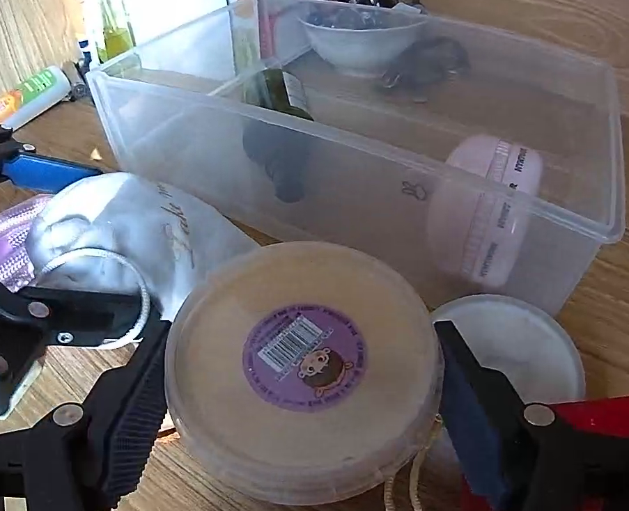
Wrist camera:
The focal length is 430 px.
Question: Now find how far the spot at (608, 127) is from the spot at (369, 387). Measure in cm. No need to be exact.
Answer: About 15 cm

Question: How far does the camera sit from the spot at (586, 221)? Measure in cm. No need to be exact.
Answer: About 11 cm

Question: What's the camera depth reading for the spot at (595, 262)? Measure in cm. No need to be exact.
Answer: About 19 cm

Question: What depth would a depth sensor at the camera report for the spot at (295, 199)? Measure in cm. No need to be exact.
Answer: About 18 cm

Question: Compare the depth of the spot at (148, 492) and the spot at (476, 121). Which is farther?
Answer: The spot at (476, 121)

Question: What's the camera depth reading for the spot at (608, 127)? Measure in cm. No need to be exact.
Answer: About 15 cm

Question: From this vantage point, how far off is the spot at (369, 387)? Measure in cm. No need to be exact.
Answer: About 9 cm

